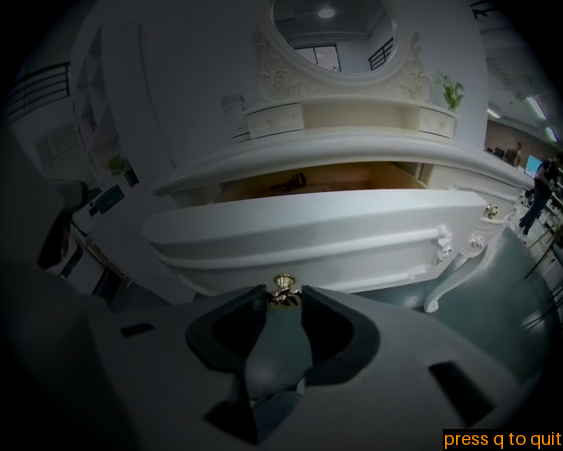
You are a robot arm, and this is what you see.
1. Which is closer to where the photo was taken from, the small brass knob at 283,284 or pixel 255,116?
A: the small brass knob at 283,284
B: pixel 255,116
A
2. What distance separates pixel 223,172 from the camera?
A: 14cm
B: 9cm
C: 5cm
A
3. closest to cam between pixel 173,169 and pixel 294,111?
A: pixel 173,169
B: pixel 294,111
B
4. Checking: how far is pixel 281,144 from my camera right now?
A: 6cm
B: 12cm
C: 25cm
B
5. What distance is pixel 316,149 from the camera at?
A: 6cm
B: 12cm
B
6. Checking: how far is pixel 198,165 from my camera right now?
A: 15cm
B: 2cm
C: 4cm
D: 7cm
A
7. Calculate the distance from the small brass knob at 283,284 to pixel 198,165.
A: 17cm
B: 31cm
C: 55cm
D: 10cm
A
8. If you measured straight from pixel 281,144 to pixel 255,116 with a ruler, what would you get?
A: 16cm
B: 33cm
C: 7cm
B
